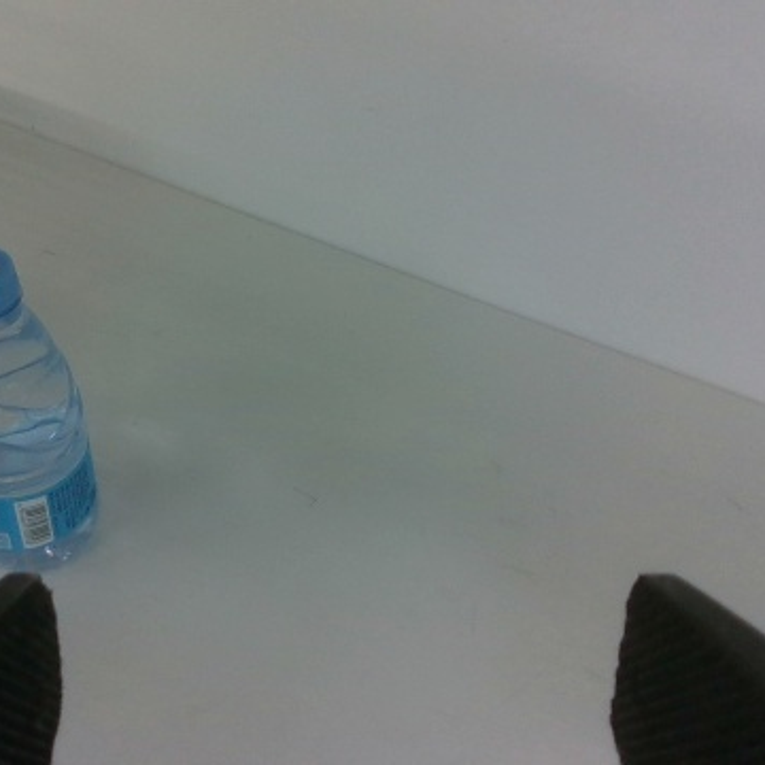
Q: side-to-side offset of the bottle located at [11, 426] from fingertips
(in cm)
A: Probably 12 centimetres left.
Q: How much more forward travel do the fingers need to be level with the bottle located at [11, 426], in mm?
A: 265 millimetres along the approach axis.
